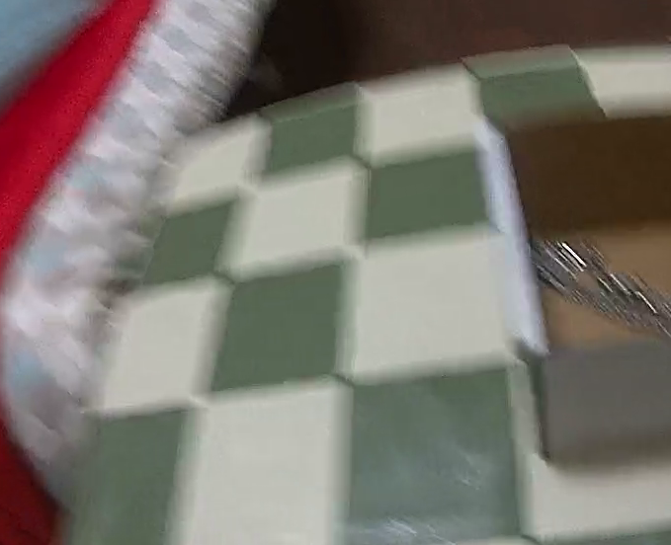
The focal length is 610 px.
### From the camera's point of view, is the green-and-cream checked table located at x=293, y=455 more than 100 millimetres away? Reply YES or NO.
YES

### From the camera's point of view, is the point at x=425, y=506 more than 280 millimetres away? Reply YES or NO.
NO

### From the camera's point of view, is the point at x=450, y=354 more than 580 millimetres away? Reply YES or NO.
NO

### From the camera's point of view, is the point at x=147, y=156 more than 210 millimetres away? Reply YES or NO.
YES

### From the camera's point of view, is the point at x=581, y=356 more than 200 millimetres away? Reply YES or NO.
NO

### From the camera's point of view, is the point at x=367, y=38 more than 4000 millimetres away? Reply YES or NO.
NO

